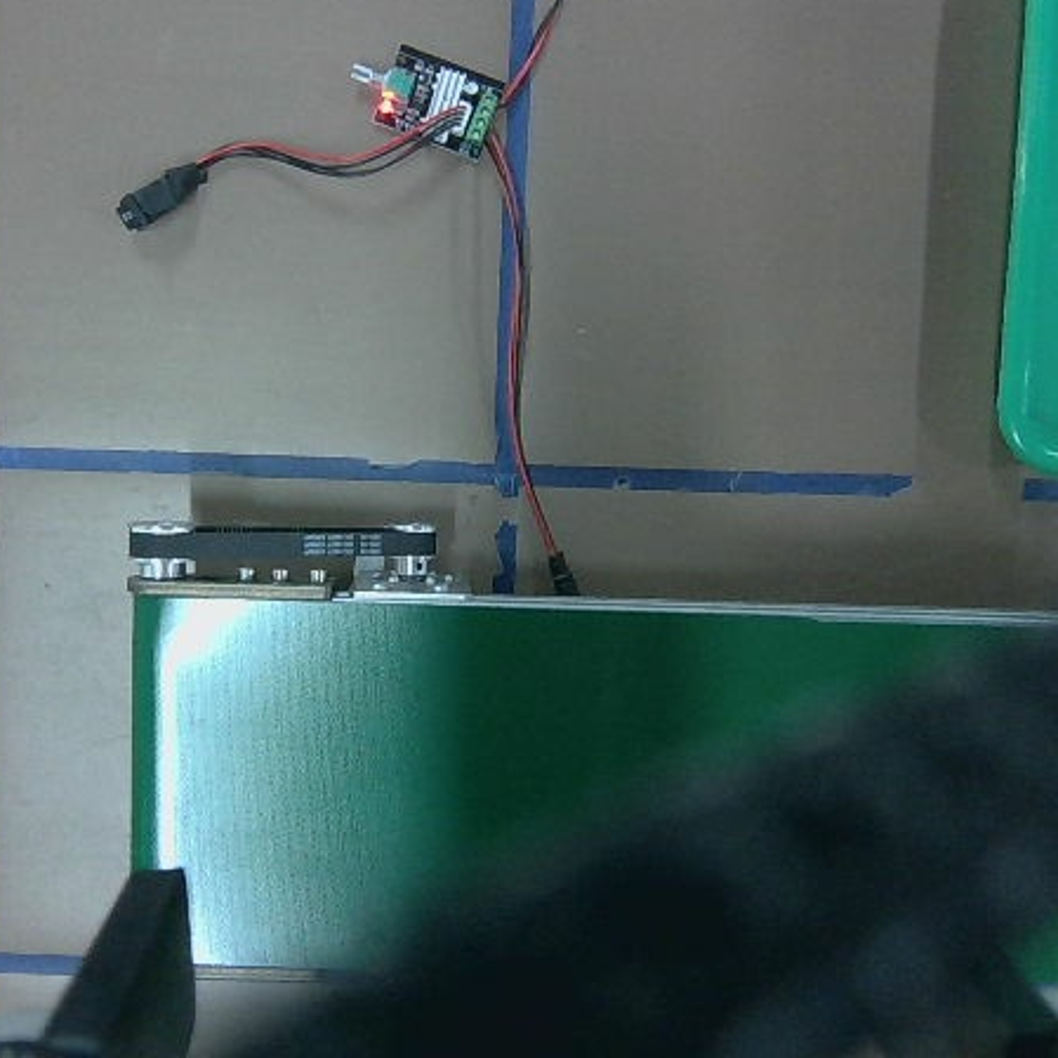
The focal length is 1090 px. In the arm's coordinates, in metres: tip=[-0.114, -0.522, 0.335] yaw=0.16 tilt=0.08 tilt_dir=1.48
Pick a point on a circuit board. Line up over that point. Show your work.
Circuit board: pixel (425, 86)
Going straight down, the gripper lands at: (453, 617)
Error right in the image ≈ -0.007 m
Error up in the image ≈ 0.226 m
Image right, in the arm's axes = (cos(yaw), sin(yaw)) = (cos(0.16), sin(0.16)) = (0.987, 0.159)
Image up, in the arm's axes = (-sin(yaw), cos(yaw)) = (-0.159, 0.987)
Move = error right × image right + error up × image up = -0.007 × (0.987, 0.159) + 0.226 × (-0.159, 0.987) = (-0.043, 0.222) m
Goal = tip + move = (-0.114, -0.522) + (-0.043, 0.222) = (-0.157, -0.300) m
Distance to move = √((-0.043)² + 0.222²) = 0.226 m
Lined up to begin with (within 0.02 m)? 0.226 ≥ 0.02, so no
